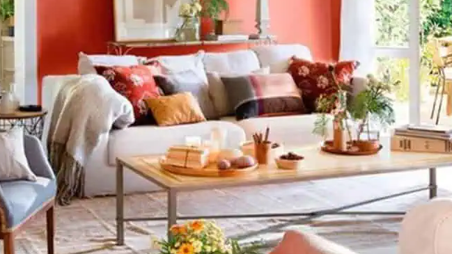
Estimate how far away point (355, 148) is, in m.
4.172
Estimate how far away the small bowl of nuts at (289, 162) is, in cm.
381.8
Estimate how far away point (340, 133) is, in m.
4.227
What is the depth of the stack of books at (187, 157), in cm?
375.2
